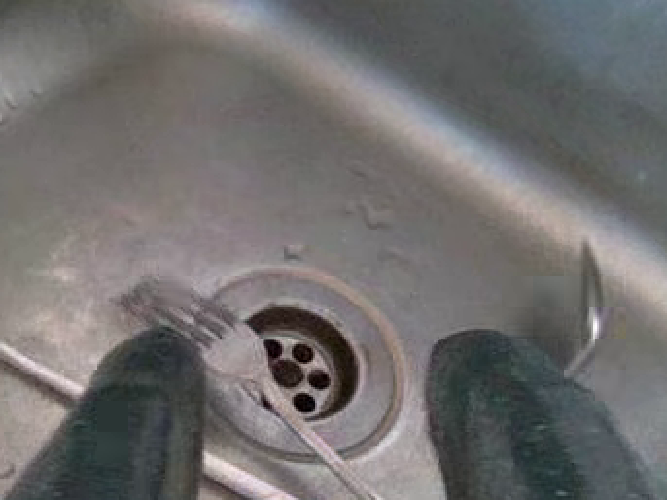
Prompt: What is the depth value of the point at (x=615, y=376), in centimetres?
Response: Approximately 33.3 cm.

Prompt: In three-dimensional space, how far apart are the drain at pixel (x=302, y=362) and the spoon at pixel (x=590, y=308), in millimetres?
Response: Best guess: 133 mm.

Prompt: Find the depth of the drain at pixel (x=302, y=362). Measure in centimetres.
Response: Somewhere near 30.0 cm.

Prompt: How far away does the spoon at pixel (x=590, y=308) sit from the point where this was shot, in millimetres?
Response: Close to 349 mm.

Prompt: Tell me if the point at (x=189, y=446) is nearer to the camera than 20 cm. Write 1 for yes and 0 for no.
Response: 1

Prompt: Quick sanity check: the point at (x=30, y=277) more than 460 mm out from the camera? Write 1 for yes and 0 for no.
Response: 0

